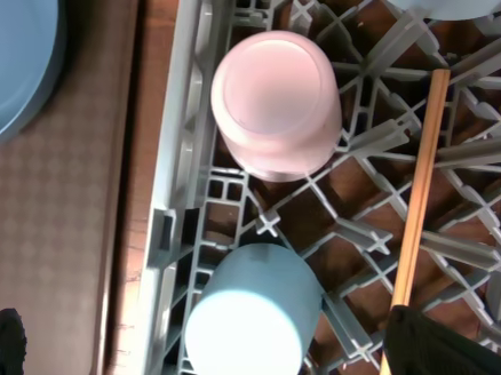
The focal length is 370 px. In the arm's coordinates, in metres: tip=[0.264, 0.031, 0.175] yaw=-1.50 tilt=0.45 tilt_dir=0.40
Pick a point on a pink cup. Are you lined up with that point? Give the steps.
Pink cup: pixel (277, 97)
Spot straight below the gripper: (231, 259)
Error right in the image ≈ 0.025 m
Error up in the image ≈ 0.082 m
Image right, in the arm's axes = (cos(yaw), sin(yaw)) = (cos(-1.50), sin(-1.50)) = (0.071, -0.997)
Image up, in the arm's axes = (-sin(yaw), cos(yaw)) = (0.997, 0.071)
Move = error right × image right + error up × image up = 0.025 × (0.071, -0.997) + 0.082 × (0.997, 0.071) = (0.084, -0.019) m
Goal = tip + move = (0.264, 0.031) + (0.084, -0.019) = (0.348, 0.012) m
Length of the move = √(0.084² + (-0.019)²) = 0.086 m
Lined up (within 0.02 m)? 0.086 ≥ 0.02, so no
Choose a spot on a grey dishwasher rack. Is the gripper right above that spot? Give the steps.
Grey dishwasher rack: pixel (175, 172)
Spot straight below the gripper: (231, 259)
Error right in the image ≈ -0.026 m
Error up in the image ≈ 0.050 m
Image right, in the arm's axes = (cos(yaw), sin(yaw)) = (cos(-1.50), sin(-1.50)) = (0.071, -0.997)
Image up, in the arm's axes = (-sin(yaw), cos(yaw)) = (0.997, 0.071)
Move = error right × image right + error up × image up = -0.026 × (0.071, -0.997) + 0.050 × (0.997, 0.071) = (0.048, 0.029) m
Goal = tip + move = (0.264, 0.031) + (0.048, 0.029) = (0.312, 0.060) m
Length of the move = √(0.048² + 0.029²) = 0.056 m
Lined up (within 0.02 m)? 0.056 ≥ 0.02, so no
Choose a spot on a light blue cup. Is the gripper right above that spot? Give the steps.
Light blue cup: pixel (251, 326)
Spot straight below the gripper: (231, 259)
Error right in the image ≈ 0.013 m
Error up in the image ≈ -0.025 m
Image right, in the arm's axes = (cos(yaw), sin(yaw)) = (cos(-1.50), sin(-1.50)) = (0.071, -0.997)
Image up, in the arm's axes = (-sin(yaw), cos(yaw)) = (0.997, 0.071)
Move = error right × image right + error up × image up = 0.013 × (0.071, -0.997) + (-0.025) × (0.997, 0.071) = (-0.024, -0.015) m
Goal = tip + move = (0.264, 0.031) + (-0.024, -0.015) = (0.240, 0.016) m
Length of the move = √((-0.024)² + (-0.015)²) = 0.028 m
Lined up (within 0.02 m)? 0.028 ≥ 0.02, so no
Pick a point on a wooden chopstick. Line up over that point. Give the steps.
Wooden chopstick: pixel (416, 206)
Spot straight below the gripper: (231, 259)
Error right in the image ≈ 0.116 m
Error up in the image ≈ 0.033 m
Image right, in the arm's axes = (cos(yaw), sin(yaw)) = (cos(-1.50), sin(-1.50)) = (0.071, -0.997)
Image up, in the arm's axes = (-sin(yaw), cos(yaw)) = (0.997, 0.071)
Move = error right × image right + error up × image up = 0.116 × (0.071, -0.997) + 0.033 × (0.997, 0.071) = (0.041, -0.113) m
Goal = tip + move = (0.264, 0.031) + (0.041, -0.113) = (0.305, -0.082) m
Length of the move = √(0.041² + (-0.113)²) = 0.120 m
Already lined up (within 0.02 m)? 0.120 ≥ 0.02, so no
